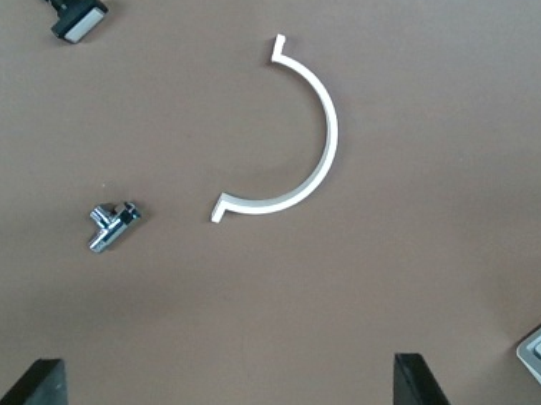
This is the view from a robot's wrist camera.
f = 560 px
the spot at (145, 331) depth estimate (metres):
0.612
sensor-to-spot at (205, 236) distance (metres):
0.590
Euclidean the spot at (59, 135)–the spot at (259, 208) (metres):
0.216
